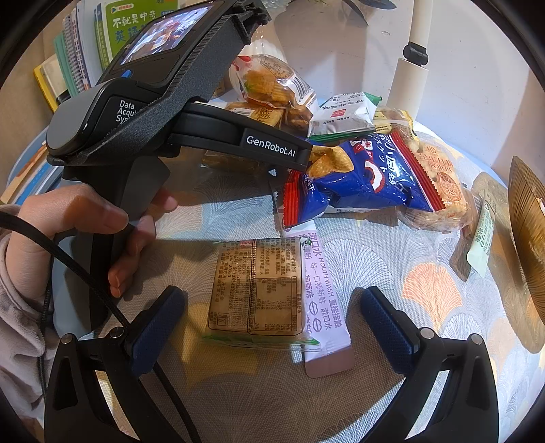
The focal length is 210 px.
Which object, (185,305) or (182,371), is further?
(185,305)

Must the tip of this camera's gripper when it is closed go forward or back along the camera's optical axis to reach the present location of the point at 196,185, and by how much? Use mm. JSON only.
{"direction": "forward", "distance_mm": 34}

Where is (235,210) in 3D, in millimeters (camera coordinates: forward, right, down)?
(147, -25, -13)

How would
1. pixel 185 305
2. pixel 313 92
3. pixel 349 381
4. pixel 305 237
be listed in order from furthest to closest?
1. pixel 313 92
2. pixel 305 237
3. pixel 185 305
4. pixel 349 381

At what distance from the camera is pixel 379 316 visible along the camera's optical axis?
0.084 meters

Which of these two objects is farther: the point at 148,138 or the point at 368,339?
the point at 368,339

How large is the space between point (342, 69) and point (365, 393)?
40.2 cm

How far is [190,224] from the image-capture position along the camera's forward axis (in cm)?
14.0

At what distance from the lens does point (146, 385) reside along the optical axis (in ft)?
0.256

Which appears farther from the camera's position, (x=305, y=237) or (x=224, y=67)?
(x=305, y=237)

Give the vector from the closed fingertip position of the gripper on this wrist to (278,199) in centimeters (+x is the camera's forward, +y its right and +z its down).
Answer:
(2.2, 0.5, -5.7)

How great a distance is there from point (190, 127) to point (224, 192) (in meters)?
0.083

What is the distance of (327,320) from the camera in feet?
0.323

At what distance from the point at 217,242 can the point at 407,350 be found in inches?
4.78

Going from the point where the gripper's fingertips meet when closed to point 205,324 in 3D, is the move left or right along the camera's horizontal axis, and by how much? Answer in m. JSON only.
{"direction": "left", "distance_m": 0.037}

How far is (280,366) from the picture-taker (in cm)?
9.0

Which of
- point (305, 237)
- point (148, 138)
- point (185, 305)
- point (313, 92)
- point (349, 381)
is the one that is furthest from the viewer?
point (313, 92)

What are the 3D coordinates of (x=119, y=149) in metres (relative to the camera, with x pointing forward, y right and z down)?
(0.052, -0.049, -0.026)

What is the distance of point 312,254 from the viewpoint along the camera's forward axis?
0.396 ft

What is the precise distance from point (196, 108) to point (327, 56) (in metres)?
0.317

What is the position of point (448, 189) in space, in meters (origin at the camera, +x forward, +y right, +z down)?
(0.115, 0.137, -0.030)

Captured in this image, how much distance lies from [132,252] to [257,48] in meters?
0.288

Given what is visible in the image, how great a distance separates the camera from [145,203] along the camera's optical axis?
0.361 ft

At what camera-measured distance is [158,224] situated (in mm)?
140

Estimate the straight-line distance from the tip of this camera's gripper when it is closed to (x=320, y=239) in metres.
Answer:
0.043

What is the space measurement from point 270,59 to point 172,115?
14.1 cm

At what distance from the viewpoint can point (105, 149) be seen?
0.047 meters
